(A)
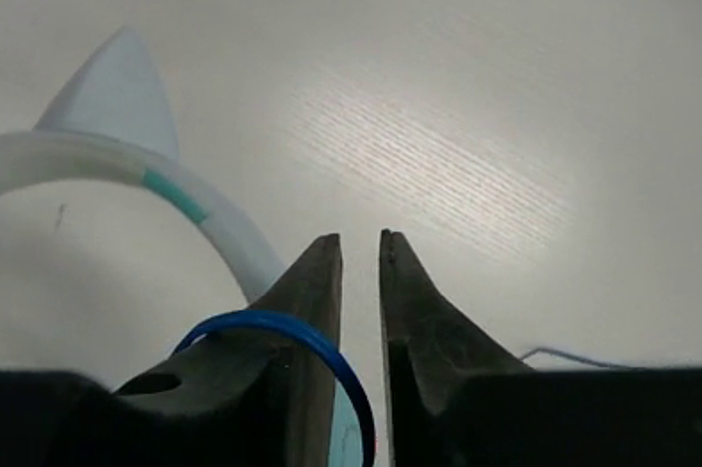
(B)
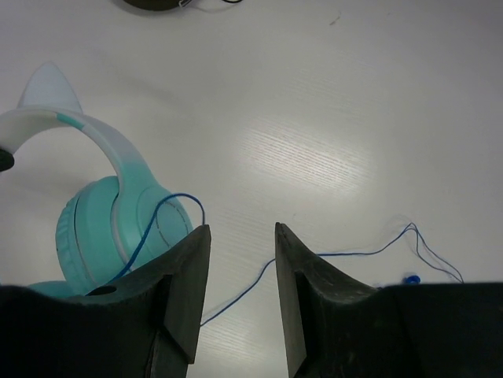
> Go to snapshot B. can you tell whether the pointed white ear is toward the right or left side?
Left
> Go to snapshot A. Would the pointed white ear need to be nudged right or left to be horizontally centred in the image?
Right
